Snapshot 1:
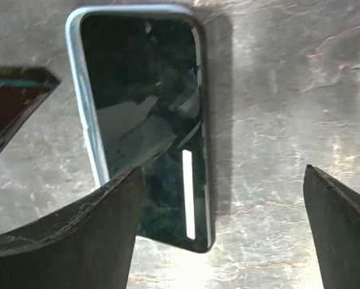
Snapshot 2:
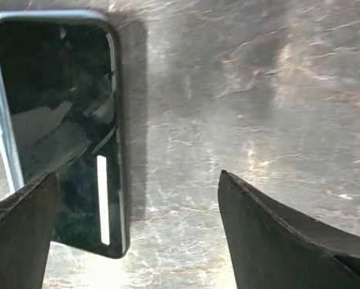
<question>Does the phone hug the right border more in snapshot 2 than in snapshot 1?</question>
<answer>No.</answer>
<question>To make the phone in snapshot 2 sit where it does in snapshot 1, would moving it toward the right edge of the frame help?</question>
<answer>Yes.</answer>
